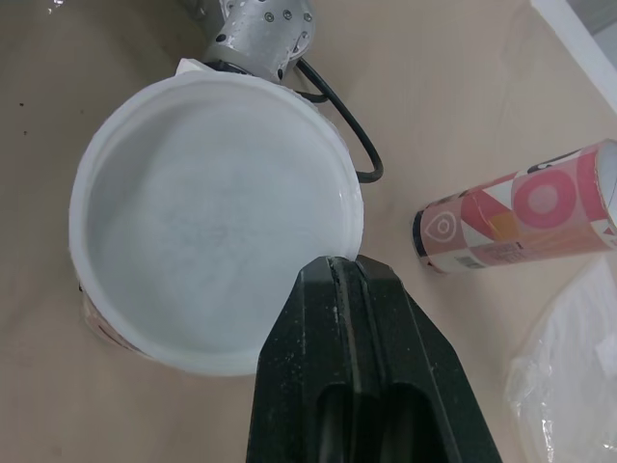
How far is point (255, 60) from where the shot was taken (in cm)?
19.9

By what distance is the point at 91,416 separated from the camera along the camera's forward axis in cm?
19.0

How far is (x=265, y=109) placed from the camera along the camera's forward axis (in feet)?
0.32

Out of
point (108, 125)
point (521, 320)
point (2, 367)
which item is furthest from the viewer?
point (521, 320)

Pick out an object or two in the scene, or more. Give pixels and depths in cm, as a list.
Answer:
- lid (207, 227): 10.3 cm

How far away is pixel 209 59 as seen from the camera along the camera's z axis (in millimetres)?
204

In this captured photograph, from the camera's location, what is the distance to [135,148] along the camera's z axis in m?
0.09

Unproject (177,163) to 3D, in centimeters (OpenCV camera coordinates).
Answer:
(-3.4, -1.8, 9.7)

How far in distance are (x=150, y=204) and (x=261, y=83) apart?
0.136 ft

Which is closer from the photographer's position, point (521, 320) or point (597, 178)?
point (597, 178)

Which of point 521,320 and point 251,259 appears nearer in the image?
point 251,259

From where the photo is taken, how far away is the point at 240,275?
105mm

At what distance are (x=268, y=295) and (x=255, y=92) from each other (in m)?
0.05

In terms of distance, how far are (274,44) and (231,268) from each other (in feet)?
0.49

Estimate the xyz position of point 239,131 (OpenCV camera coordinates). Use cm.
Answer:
(-1.9, -2.7, 10.0)

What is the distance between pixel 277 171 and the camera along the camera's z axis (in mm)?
105

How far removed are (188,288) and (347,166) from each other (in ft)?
0.18

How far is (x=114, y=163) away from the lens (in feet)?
0.27
